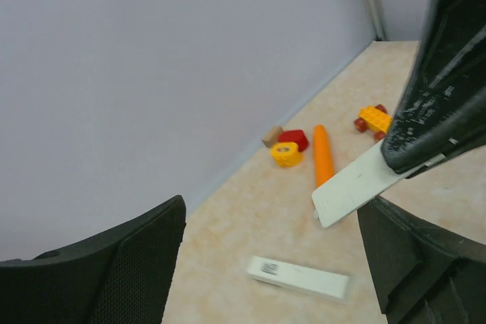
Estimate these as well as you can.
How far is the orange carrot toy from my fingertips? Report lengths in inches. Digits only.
14.7
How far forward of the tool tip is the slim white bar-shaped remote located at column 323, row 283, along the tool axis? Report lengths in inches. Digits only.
1.5
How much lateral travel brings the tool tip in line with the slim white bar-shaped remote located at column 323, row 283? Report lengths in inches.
2.4 to the right
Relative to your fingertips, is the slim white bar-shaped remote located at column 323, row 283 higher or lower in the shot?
lower
